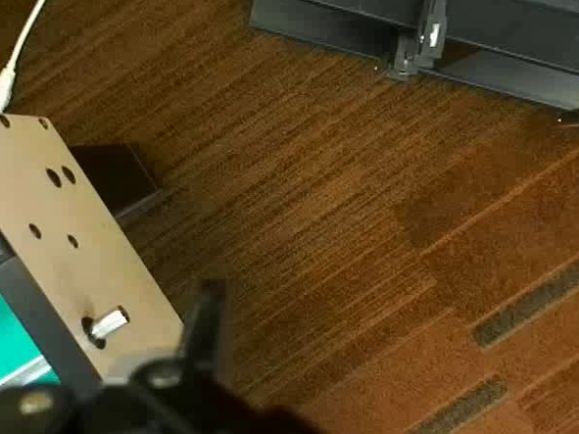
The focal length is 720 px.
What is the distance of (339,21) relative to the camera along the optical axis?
1.28 metres

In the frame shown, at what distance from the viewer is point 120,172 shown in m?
1.17

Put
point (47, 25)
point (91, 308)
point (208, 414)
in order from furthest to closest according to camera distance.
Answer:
point (47, 25)
point (91, 308)
point (208, 414)

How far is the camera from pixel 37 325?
489 millimetres

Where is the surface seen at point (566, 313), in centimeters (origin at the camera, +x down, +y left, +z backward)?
(19.1, -54.4, -141.3)

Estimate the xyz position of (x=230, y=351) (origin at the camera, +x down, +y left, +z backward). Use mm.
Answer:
(262, 115, -1394)

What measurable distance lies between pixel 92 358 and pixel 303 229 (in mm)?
887

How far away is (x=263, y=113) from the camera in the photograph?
135.1cm

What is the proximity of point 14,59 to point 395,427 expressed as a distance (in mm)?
1008

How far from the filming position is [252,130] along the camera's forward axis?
1.35 meters

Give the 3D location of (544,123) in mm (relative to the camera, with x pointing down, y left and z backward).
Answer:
(-177, -485, -1376)

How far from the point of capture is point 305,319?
4.569 feet

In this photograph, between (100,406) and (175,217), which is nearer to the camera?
(100,406)

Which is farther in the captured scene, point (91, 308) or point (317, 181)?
point (317, 181)

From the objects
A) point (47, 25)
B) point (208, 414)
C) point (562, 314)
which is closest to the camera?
point (208, 414)

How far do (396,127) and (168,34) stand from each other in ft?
1.50

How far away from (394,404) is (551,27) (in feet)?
3.17

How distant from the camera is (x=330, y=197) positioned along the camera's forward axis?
1.37 m

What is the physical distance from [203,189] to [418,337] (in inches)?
20.02

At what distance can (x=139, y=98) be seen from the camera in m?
1.34

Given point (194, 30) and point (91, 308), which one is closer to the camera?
point (91, 308)

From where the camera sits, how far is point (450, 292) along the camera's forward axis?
4.591 feet

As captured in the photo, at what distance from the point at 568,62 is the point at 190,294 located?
0.92 metres
